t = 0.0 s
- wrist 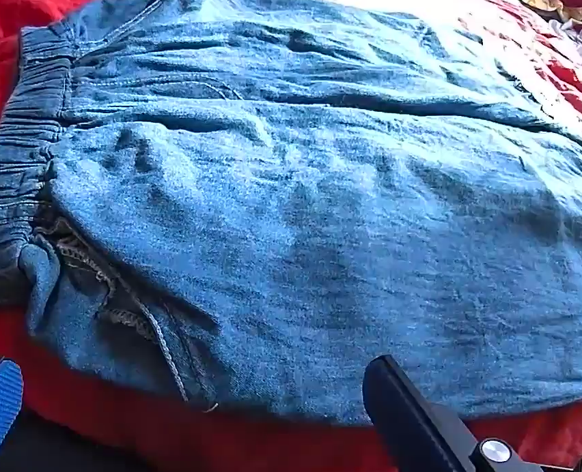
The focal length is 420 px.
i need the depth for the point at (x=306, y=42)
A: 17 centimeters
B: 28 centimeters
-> B
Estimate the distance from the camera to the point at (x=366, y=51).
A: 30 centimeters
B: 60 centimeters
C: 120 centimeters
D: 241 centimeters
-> A
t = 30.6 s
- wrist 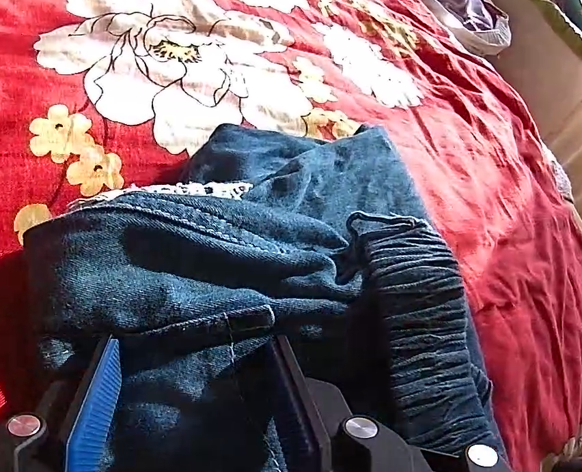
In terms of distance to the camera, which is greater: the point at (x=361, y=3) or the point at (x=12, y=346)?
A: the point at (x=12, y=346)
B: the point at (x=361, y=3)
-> B
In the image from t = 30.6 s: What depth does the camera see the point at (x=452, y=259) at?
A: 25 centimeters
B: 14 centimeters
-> B
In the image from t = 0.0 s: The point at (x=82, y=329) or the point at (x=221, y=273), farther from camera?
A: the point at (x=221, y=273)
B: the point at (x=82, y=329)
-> A
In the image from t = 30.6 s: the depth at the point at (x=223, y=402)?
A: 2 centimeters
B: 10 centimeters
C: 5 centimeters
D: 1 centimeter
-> B
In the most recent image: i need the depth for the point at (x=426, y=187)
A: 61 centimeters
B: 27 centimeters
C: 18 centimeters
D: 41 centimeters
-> B
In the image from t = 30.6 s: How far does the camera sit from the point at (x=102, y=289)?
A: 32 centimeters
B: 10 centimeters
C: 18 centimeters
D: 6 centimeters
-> B
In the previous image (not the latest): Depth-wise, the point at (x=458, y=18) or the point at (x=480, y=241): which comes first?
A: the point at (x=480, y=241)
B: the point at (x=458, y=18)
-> A
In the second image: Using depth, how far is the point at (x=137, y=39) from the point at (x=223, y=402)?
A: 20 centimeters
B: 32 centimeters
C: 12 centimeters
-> A
